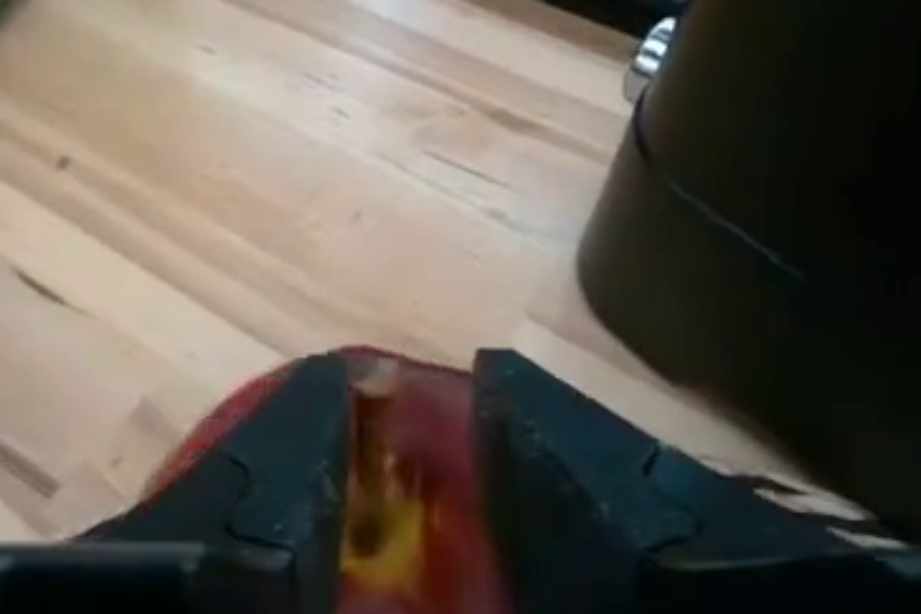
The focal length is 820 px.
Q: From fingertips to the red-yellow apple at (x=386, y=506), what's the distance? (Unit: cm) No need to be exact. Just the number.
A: 2
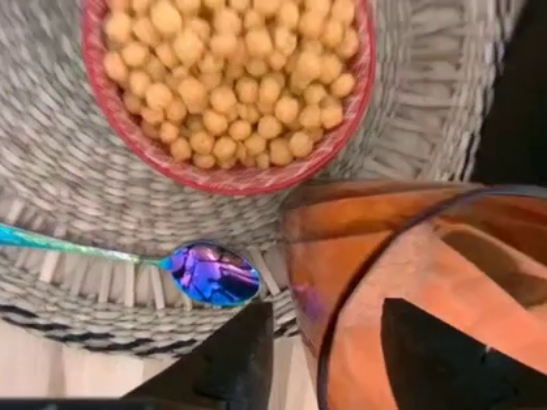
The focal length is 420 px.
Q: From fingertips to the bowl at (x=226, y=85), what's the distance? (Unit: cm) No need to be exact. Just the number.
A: 12
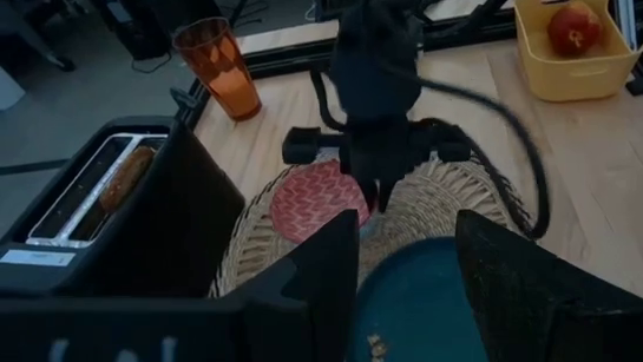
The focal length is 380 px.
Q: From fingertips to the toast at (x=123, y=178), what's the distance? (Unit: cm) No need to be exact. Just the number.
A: 37
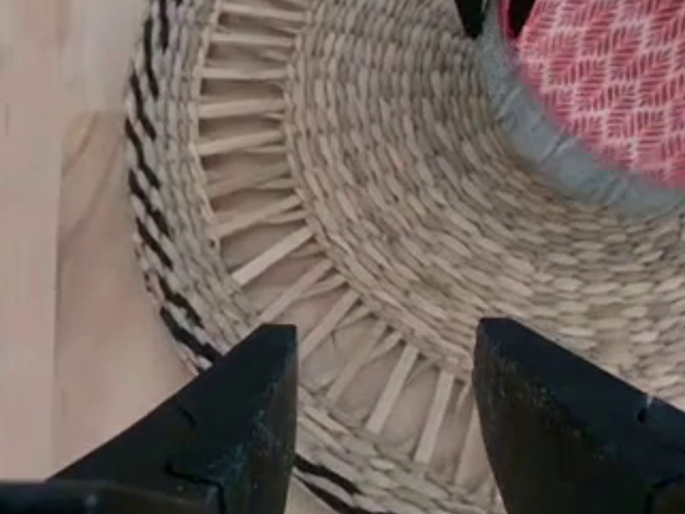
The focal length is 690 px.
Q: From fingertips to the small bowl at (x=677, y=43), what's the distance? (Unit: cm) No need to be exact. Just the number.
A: 21
